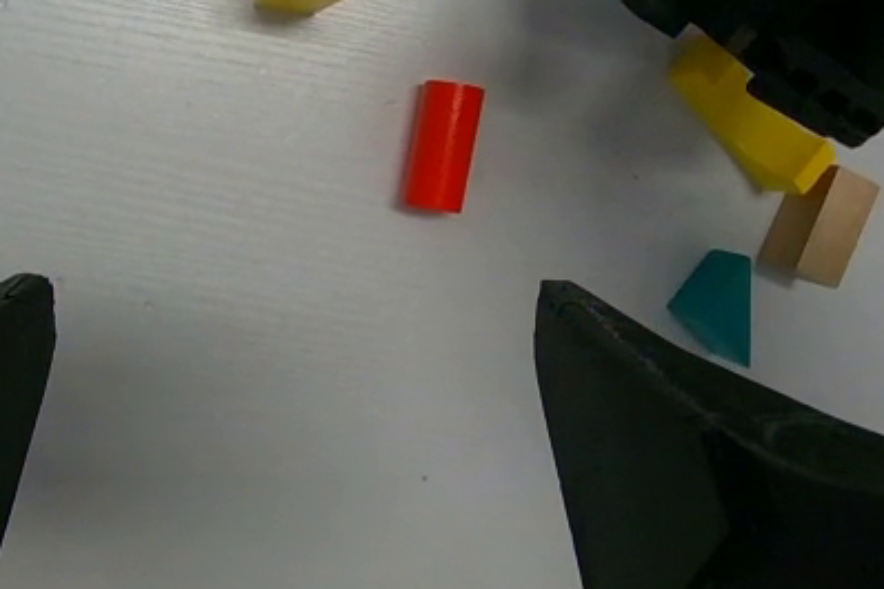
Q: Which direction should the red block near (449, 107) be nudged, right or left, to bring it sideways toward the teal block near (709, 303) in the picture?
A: right
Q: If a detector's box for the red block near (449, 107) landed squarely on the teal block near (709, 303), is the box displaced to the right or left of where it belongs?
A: right
